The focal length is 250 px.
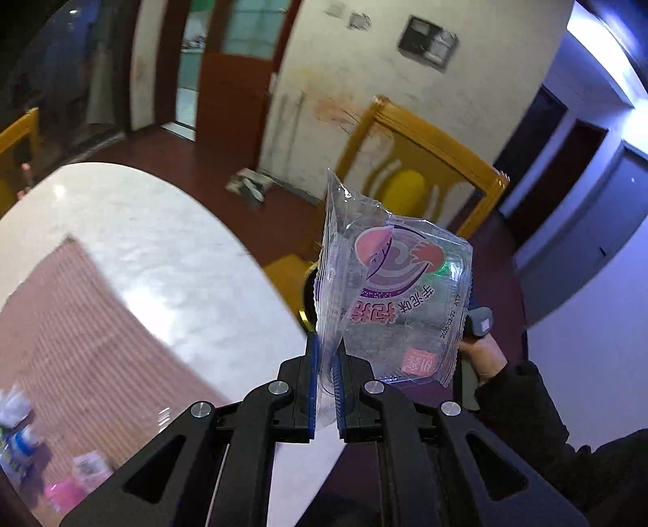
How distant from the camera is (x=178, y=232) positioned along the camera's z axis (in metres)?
0.32

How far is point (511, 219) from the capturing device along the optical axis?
2.68m

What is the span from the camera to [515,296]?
188.2cm

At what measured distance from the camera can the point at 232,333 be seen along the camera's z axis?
0.851 feet

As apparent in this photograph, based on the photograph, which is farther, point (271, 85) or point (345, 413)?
point (271, 85)

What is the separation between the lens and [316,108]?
125.2 centimetres

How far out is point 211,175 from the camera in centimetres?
162.0

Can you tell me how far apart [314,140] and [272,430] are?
1.61 metres

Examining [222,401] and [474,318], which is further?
[474,318]

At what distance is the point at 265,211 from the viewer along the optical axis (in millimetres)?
1535

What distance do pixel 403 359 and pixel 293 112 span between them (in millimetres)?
1614

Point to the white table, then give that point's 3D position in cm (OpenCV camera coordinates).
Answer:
(162,260), at (-21.2, -1.9, 28.2)

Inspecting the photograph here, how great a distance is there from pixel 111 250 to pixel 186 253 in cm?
12.4

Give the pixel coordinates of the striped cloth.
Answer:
(73, 345)

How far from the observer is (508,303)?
176.9 centimetres

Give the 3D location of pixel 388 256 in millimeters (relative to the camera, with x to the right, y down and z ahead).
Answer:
(35, -10, 131)

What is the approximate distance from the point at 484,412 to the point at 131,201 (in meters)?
0.61

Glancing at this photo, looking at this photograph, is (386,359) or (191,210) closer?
(386,359)

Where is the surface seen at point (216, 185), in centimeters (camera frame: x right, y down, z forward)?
(-74.8, -62.0, 156.3)
